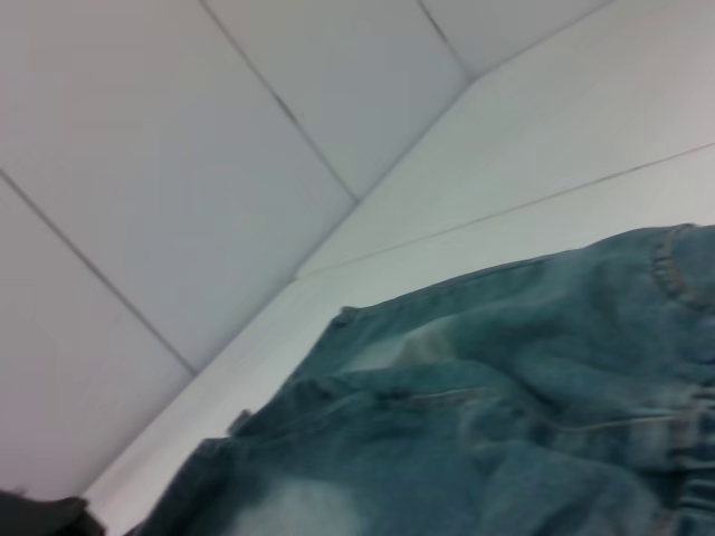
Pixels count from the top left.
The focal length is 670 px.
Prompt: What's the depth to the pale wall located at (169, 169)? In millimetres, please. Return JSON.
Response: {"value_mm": 950}

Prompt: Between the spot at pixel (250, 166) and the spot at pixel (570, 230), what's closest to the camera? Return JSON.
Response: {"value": "spot at pixel (570, 230)"}

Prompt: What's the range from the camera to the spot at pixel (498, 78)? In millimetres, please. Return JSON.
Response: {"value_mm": 1214}

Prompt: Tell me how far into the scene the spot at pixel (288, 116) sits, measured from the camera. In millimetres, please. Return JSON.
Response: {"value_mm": 1067}

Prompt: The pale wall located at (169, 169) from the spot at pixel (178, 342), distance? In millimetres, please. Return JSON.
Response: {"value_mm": 242}

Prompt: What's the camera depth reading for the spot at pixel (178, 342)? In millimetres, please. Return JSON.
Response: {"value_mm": 938}

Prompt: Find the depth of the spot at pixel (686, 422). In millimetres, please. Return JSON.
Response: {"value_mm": 272}

